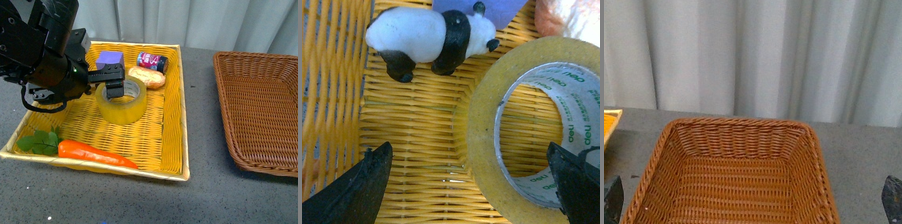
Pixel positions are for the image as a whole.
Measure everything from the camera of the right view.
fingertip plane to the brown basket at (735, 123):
0.367 metres
